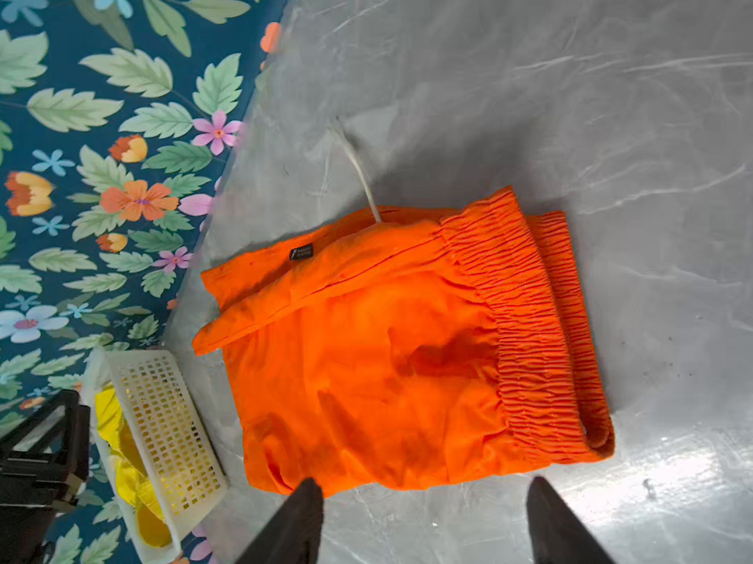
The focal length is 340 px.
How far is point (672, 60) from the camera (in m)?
0.193
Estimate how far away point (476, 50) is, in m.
0.252
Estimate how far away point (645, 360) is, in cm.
22.6
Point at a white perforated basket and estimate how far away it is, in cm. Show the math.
Location: (186, 475)
Edges: (118, 351), (188, 533)
Apparent span = √((188 − 118)² + (533 − 351)²) = 195 px
Actual span ≈ 30.0 cm
Depth = focal length × actual span / apparent span = 340 × 30.0 / 195 = 52.3 cm
